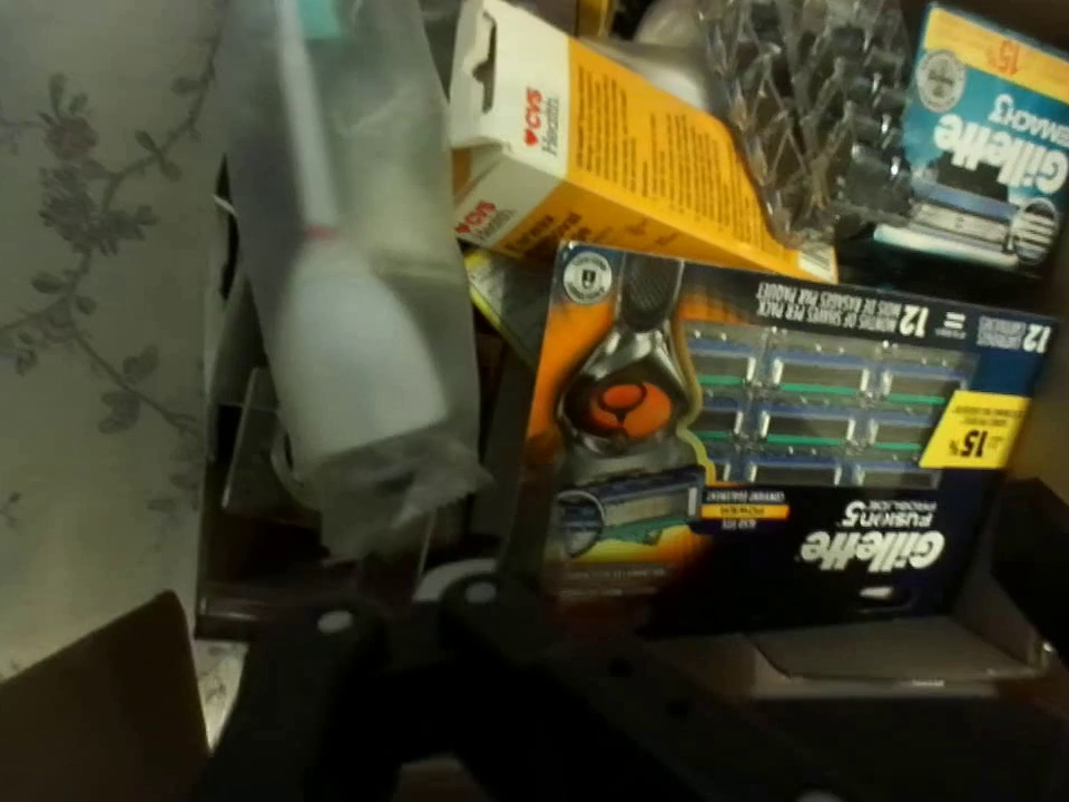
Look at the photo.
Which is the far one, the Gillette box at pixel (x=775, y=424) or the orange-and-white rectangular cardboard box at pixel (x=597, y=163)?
The Gillette box.
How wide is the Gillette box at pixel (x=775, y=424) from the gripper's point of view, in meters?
Around 0.125 meters.
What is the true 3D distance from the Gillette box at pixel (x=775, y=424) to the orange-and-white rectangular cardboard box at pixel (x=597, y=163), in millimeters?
Around 104 millimeters.
